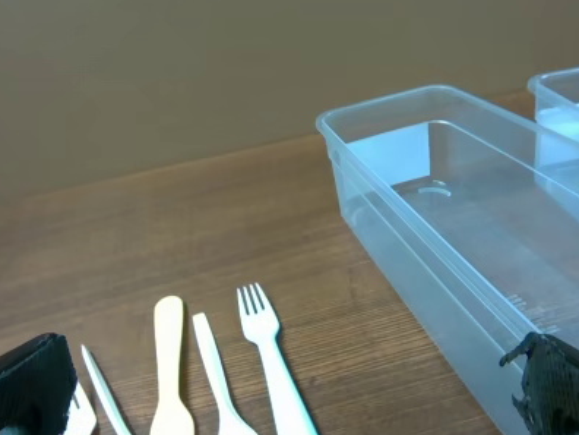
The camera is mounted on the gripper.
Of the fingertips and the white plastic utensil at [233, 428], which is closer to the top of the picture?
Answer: The fingertips are nearer the top of the picture than the white plastic utensil at [233, 428].
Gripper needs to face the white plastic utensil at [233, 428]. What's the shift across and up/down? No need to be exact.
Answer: Needs 39mm to the left and 177mm down to point at the white plastic utensil at [233, 428].
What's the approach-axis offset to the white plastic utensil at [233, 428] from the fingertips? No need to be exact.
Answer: Close to 117mm.
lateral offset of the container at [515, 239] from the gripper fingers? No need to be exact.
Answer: Should be 176mm to the right.
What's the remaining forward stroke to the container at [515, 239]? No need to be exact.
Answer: Around 260mm forward.
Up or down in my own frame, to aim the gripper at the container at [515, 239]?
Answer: For pointing at the container at [515, 239], the required vertical shift in the gripper frame is down.
